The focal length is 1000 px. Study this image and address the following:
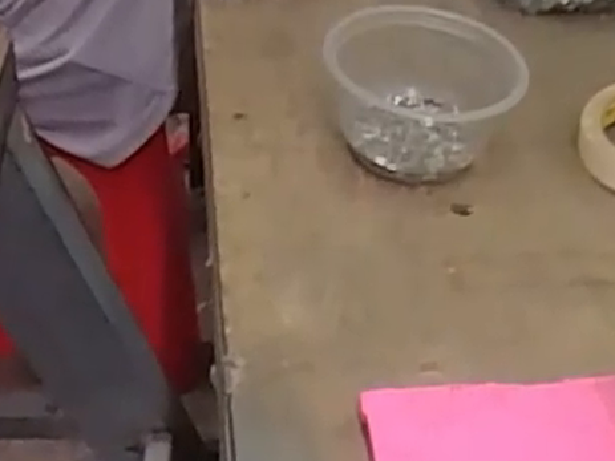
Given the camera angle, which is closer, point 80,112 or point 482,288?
point 482,288

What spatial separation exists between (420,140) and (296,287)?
0.129m

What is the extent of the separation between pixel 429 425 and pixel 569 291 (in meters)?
0.131

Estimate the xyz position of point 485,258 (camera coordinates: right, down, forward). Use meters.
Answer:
(0.096, 0.015, 0.535)

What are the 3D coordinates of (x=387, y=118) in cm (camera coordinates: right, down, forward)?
(4.7, -6.5, 58.4)

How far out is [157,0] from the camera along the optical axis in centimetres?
100.2

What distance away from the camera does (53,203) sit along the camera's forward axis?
0.835 metres

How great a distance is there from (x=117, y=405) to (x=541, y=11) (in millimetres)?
569

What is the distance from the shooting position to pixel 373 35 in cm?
59.5

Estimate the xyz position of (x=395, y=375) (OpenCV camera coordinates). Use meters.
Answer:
(0.042, 0.069, 0.476)

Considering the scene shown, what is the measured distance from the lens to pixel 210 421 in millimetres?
1249

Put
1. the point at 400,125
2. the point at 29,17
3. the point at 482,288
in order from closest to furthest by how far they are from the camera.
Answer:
1. the point at 482,288
2. the point at 400,125
3. the point at 29,17

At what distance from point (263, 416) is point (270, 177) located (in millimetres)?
168

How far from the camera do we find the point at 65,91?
981mm

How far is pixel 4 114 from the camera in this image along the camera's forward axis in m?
0.749

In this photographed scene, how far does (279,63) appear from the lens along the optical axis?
67.2 centimetres

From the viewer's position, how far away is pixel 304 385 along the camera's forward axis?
0.470 m

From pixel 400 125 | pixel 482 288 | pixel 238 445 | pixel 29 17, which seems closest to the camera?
pixel 238 445

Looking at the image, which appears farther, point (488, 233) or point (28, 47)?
point (28, 47)

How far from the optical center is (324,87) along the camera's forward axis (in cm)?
60.5

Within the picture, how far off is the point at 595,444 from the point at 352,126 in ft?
0.801

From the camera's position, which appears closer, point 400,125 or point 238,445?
point 238,445
